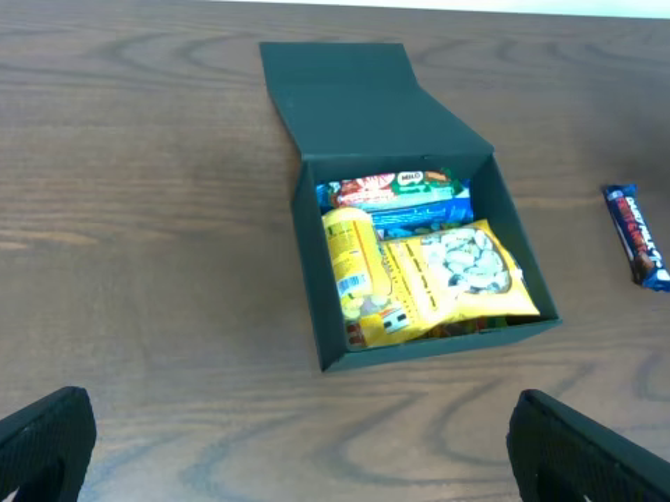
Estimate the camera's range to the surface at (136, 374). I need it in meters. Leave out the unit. 0.373
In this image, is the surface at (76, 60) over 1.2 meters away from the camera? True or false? false
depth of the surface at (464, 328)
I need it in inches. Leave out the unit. 16.2
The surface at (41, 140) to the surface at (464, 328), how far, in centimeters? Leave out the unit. 45.7
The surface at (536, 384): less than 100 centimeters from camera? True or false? true
